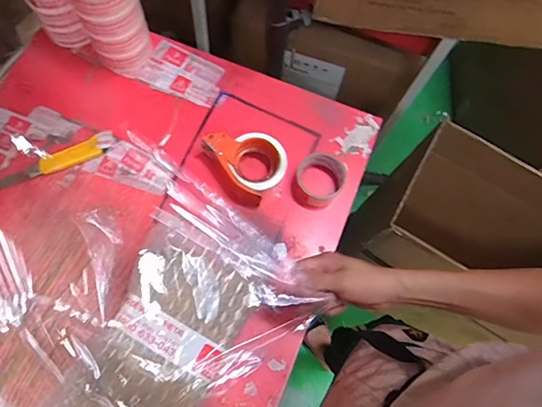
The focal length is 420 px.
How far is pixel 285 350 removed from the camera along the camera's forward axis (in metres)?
0.674

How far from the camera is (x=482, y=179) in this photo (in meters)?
1.081

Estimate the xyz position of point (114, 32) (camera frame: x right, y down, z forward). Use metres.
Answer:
(-0.272, -0.295, 0.709)

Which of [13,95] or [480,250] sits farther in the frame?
[480,250]

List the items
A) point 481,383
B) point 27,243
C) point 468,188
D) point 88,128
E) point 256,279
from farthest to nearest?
point 468,188 → point 88,128 → point 27,243 → point 256,279 → point 481,383

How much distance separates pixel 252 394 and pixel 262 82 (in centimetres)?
54.6

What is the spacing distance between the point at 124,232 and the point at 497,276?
0.566 metres

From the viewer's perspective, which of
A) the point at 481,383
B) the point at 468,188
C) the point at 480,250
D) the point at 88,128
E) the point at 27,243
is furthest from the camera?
the point at 480,250

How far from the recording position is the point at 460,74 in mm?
1396

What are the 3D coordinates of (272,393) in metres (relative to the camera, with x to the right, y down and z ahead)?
(0.000, 0.297, 0.649)

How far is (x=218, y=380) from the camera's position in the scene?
1.794ft

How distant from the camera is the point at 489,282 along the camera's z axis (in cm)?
47.1

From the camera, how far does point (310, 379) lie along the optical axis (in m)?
1.442

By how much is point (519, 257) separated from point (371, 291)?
37.92 inches

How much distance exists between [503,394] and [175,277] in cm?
39.3

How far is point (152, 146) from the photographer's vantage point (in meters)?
0.758

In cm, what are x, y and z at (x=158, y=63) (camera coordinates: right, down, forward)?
(-22.5, -27.6, 81.8)

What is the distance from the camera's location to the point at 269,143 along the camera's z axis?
0.728 metres

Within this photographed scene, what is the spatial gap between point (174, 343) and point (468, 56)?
47.29 inches

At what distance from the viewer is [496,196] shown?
1.103 meters

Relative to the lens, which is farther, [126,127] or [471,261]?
[471,261]

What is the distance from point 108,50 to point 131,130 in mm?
150

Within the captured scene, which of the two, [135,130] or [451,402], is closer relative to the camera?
[451,402]
